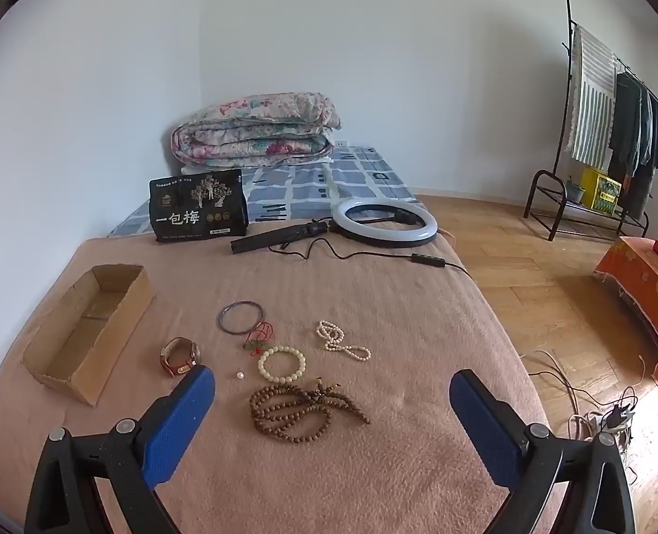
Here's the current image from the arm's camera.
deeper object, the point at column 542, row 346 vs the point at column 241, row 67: the point at column 241, row 67
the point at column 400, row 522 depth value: 18.2 cm
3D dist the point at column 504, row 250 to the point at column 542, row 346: 63.1 cm
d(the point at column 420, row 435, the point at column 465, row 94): 185.9 cm
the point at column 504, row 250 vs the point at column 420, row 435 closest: the point at column 420, row 435
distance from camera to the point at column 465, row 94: 138.8 cm
